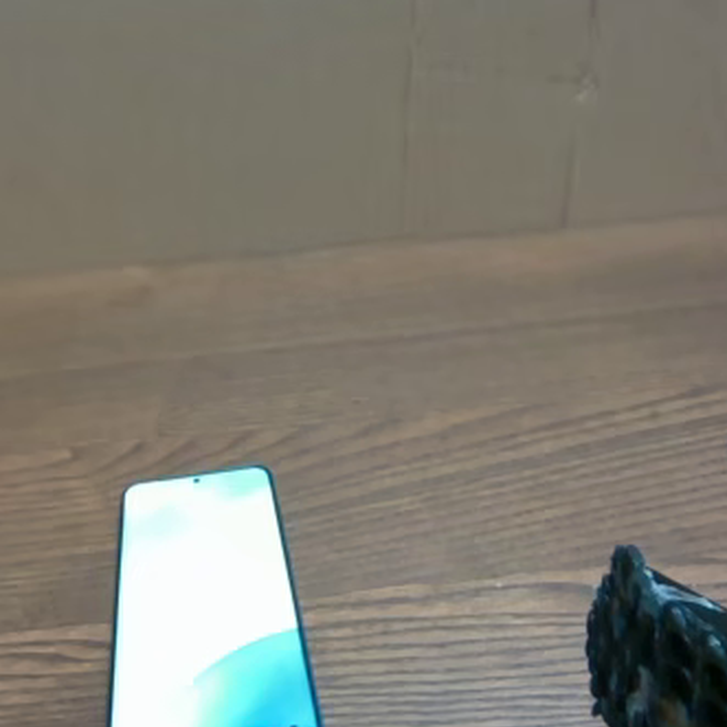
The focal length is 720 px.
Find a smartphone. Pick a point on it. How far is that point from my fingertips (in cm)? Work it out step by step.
Where the fingertips would meet: pixel (258, 597), depth ≈ 9.5 cm
Smartphone: pixel (211, 673), depth ≈ 26.6 cm
Forward = object depth − fingertip depth = 26.6 − 9.5 = 17.1 cm
Right of the fingertips ≈ -1.9 cm
Down from the fingertips ≈ 8.9 cm
Straight-line distance = √(forward² + right² + down²) = √(17.1² + (-1.9)² + 8.9²) = 19.4 cm
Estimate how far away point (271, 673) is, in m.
0.264
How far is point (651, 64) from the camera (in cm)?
57.8
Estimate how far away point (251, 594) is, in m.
0.296
